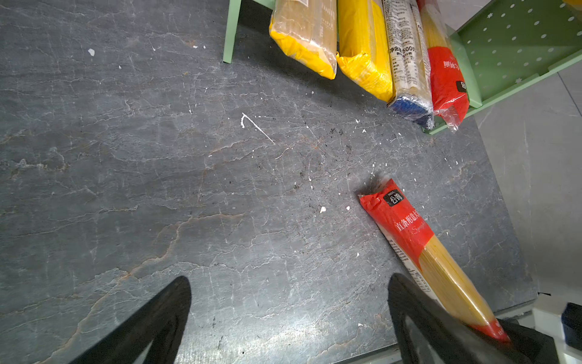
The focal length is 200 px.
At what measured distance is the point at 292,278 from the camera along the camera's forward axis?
28.3 centimetres

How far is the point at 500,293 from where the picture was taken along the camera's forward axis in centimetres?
45.6

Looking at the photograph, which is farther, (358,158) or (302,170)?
(358,158)

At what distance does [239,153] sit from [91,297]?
8.42 inches

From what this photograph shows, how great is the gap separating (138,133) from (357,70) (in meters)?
0.281

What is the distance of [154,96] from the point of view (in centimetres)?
28.1

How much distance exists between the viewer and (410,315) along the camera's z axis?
7.9 cm

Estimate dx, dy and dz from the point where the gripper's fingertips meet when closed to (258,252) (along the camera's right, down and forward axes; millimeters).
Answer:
(-43, 50, 181)

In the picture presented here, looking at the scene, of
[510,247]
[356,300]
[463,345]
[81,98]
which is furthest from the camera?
[510,247]

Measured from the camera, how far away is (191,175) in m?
0.269

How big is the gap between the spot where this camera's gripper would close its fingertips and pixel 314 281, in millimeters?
225

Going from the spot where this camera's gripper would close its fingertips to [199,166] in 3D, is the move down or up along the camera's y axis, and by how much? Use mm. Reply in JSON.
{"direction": "up", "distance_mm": 58}

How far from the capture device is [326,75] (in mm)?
244

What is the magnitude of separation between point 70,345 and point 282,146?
12.10 inches

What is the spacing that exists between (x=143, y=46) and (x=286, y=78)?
226 mm

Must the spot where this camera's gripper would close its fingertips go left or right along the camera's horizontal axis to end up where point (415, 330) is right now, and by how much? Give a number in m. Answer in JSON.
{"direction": "right", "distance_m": 0.049}

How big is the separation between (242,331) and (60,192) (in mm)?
243

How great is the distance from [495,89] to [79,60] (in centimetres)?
68.7

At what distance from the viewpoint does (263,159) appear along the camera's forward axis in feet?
1.046

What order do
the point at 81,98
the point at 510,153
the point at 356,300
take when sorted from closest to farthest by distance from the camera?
the point at 81,98
the point at 356,300
the point at 510,153

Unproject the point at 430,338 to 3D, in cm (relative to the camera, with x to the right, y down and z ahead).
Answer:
(4.7, 5.2, 6.8)

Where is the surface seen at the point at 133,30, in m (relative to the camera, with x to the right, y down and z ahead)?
(-0.230, -0.193, 0.296)

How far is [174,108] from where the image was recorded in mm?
287

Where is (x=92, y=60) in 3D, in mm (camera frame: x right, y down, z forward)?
(-257, -136, 263)

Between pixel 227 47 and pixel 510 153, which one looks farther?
pixel 510 153

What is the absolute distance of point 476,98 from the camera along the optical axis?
0.407 metres
